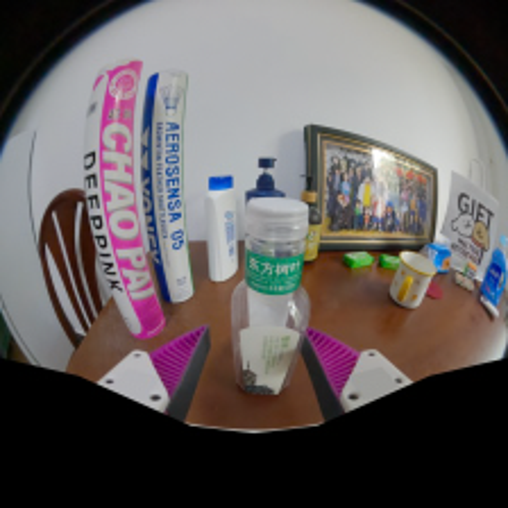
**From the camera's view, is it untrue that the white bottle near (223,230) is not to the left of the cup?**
Yes

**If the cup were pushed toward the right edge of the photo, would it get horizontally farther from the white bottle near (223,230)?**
Yes

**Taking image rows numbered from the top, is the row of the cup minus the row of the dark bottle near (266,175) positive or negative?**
Positive

